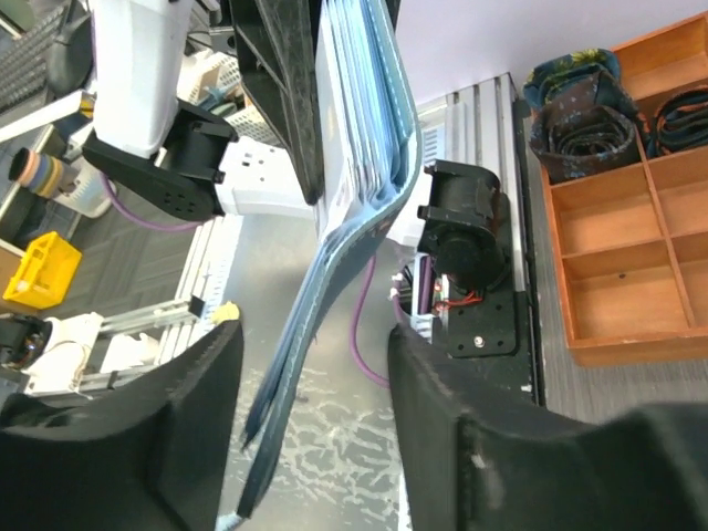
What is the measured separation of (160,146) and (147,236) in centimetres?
260.4

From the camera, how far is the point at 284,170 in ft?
1.439

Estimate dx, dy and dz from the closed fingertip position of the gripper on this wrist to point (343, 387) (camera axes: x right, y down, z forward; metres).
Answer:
(0.000, 0.122, 0.407)

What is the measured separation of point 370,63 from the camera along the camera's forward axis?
14.2 cm

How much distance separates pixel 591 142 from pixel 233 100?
65.5 cm

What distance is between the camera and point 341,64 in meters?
0.139

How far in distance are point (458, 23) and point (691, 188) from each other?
0.340m

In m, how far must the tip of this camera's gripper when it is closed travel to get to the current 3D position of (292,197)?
0.300

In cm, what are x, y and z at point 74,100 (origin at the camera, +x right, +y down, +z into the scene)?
(-28.9, -17.1, 47.5)

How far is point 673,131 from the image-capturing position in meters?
0.441

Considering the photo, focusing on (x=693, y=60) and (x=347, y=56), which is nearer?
(x=347, y=56)

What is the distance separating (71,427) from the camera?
6.1cm

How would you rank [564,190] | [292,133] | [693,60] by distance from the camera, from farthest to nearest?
[693,60] → [564,190] → [292,133]

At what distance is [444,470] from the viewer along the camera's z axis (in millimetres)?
79

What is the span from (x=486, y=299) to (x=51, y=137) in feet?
11.853

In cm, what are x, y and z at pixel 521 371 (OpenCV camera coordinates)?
(15.8, 10.0, 46.2)

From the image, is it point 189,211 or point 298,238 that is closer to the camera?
point 189,211

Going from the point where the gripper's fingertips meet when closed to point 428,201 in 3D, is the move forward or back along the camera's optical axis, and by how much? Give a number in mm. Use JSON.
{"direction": "forward", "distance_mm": 280}

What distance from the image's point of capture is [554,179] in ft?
1.645

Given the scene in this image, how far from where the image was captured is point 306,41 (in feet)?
0.500

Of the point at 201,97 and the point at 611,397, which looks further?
the point at 201,97

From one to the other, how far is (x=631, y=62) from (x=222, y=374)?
1.986 feet

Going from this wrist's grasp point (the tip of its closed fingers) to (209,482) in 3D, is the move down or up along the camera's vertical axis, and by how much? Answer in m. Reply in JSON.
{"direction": "down", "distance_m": 0.026}

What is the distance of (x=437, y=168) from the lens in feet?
1.435

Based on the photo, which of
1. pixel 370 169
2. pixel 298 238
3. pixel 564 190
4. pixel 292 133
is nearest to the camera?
pixel 370 169

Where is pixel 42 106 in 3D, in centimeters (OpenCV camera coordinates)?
(-36.2, -18.5, 53.0)

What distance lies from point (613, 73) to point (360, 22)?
1.562ft
